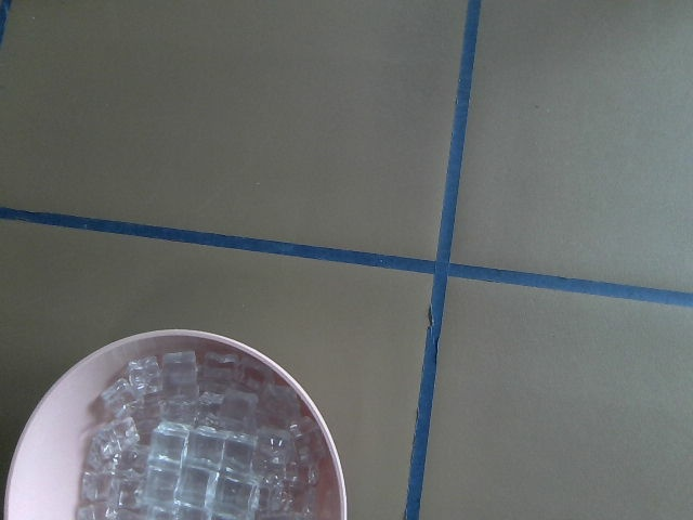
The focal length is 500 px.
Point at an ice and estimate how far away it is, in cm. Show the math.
Pixel: (143, 373)
Edge pixels: (140, 358), (148, 393)
Size in pixels = √((148 − 140)² + (393 − 358)²) = 36 px
Actual size ≈ 2.5 cm
Depth = focal length × actual size / size in pixels = 500 × 2.5 / 36 = 34.7 cm
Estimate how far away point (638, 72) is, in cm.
38.8
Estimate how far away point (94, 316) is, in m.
0.403
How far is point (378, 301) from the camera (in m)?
0.385
